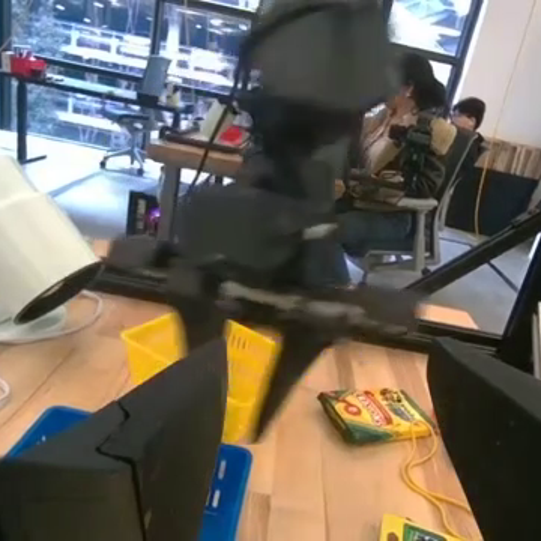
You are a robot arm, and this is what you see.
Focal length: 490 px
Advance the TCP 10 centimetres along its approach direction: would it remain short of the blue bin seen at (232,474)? yes
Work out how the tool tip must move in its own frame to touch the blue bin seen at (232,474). Using the gripper's own axes, the move from the fingertips to the blue bin seen at (232,474) is 0.053 metres to the left, 0.199 metres down and 0.184 metres forward.
